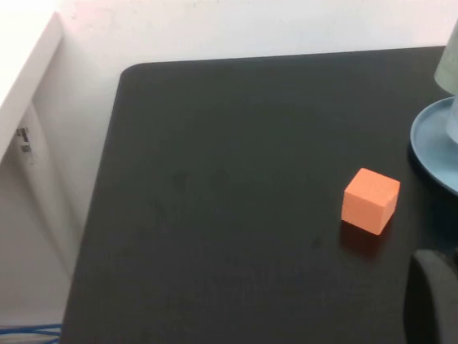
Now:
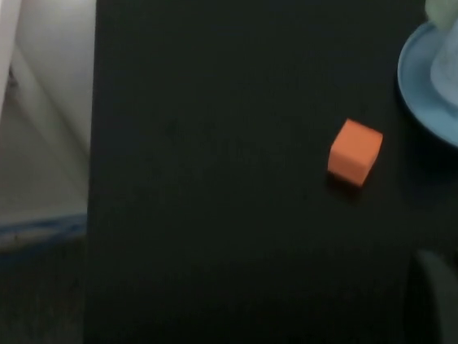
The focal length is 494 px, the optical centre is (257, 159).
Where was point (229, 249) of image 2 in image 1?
[231, 292]
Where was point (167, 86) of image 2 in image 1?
[179, 142]
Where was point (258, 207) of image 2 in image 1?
[265, 251]
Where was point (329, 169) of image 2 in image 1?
[343, 217]
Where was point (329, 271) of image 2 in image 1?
[346, 318]
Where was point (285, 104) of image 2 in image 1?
[296, 161]
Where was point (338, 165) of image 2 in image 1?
[353, 210]
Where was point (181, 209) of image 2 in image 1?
[180, 251]
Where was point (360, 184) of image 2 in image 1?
[378, 232]
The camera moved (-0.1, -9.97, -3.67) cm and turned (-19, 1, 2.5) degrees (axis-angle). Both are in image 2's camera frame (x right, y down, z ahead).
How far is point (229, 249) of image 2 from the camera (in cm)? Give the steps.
Match in image 1: (231, 292)
Lens distortion: small
With the camera's turn undone = (231, 292) rotated by (19, -1, -2.5) degrees = (225, 126)
Disparity in y = 126 - 249 = -123 px
Pixels from centre = 126 - 159 = -33 px
Depth = (focal length · move down - pixels from centre · move ahead) / disparity = (494 · (-9.97) - (-33) · (-3.67)) / (-123) = (-4925.18 - 121.11) / (-123) = -5046.29 / (-123) = 41.0 cm
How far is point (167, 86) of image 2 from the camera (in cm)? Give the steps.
Match in image 1: (179, 142)
Lens distortion: small
With the camera's turn undone = (179, 142) rotated by (19, -1, -2.5) degrees = (160, -27)
Disparity in y = -27 - 86 = -113 px
Pixels from centre = -27 - 159 = -186 px
Depth = (focal length · move down - pixels from centre · move ahead) / disparity = (494 · (-9.97) - (-186) · (-3.67)) / (-113) = (-4925.18 - 682.62) / (-113) = -5607.8 / (-113) = 49.6 cm
